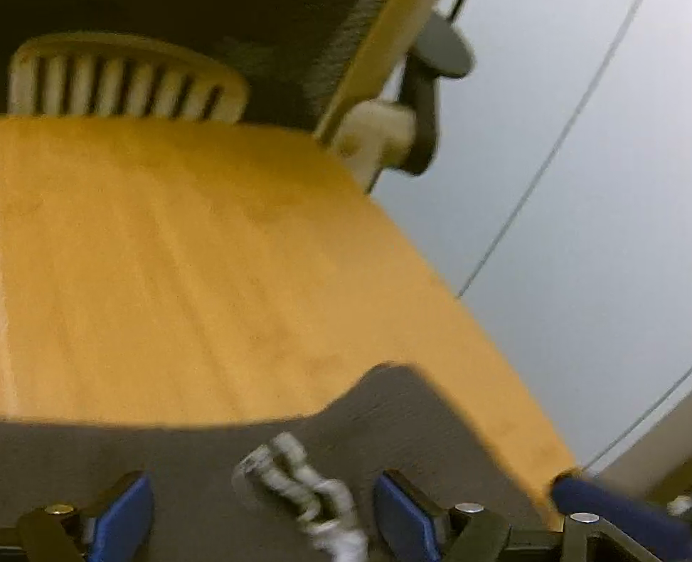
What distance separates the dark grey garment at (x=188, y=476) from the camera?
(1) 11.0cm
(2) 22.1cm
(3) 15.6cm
(3) 15.6cm
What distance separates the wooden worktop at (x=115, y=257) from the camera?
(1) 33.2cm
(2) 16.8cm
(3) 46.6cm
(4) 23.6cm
(4) 23.6cm
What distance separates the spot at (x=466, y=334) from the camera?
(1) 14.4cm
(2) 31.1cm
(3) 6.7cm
(2) 31.1cm
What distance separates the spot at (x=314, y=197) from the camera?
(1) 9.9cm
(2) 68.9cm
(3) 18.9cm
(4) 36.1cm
(4) 36.1cm
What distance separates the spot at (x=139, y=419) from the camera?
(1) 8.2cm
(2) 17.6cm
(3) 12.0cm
(2) 17.6cm
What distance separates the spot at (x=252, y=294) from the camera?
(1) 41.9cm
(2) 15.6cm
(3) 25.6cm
(3) 25.6cm
